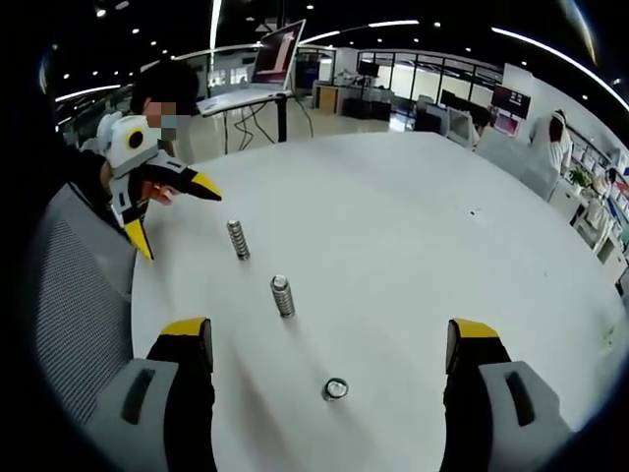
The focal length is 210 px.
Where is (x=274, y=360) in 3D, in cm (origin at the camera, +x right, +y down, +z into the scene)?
(-4.3, 11.5, 15.7)

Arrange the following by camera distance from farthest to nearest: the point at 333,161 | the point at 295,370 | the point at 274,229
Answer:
1. the point at 333,161
2. the point at 274,229
3. the point at 295,370

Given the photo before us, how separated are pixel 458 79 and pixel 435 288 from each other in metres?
5.320

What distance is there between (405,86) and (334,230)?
543.6 centimetres

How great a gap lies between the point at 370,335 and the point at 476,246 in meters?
0.246

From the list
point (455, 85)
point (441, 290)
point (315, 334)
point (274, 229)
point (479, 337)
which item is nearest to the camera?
point (479, 337)

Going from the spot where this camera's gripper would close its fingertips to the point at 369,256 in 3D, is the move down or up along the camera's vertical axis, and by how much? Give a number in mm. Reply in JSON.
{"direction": "up", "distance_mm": 31}

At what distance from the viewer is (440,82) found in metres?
3.276

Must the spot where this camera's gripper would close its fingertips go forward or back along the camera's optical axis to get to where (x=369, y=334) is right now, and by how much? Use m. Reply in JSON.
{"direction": "forward", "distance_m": 0.054}

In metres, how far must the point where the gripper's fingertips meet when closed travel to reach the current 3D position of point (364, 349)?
0.073

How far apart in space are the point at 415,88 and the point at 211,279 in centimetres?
553.4

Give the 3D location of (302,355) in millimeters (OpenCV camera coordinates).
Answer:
(-18, 111, 163)

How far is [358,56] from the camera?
389.5 centimetres

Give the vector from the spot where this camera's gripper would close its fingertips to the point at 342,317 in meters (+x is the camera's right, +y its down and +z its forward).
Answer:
(0.016, 0.024, 0.069)

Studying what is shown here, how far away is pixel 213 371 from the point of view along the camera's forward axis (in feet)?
0.456

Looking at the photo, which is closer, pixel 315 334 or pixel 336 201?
pixel 315 334

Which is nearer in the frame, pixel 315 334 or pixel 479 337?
pixel 479 337

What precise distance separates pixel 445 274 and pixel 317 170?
0.327 meters

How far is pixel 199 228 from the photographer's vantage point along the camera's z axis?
28.3cm

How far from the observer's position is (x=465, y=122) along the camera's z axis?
5.742 feet

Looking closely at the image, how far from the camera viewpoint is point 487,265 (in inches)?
9.74

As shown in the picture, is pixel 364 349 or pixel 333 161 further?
pixel 333 161

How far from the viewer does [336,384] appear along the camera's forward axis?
0.465 ft

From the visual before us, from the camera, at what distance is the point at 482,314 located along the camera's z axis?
0.610 ft

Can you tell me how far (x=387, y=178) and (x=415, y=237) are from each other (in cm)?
18.9

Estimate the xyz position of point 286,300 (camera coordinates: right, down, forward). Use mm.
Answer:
(-32, 62, 177)

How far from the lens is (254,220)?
0.988 ft
